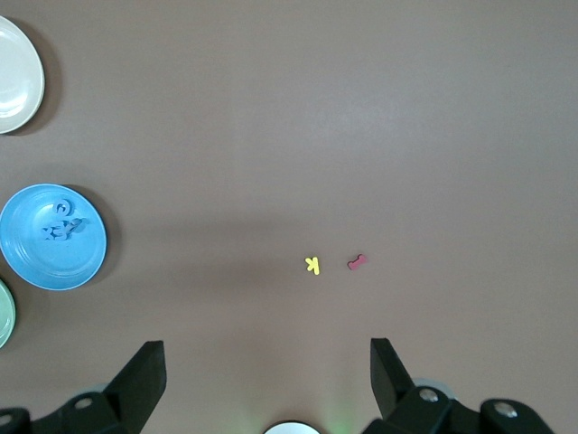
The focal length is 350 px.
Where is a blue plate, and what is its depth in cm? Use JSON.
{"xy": [52, 234], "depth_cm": 64.1}
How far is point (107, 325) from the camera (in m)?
0.685
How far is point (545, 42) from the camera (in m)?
0.581
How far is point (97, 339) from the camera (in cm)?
69.1
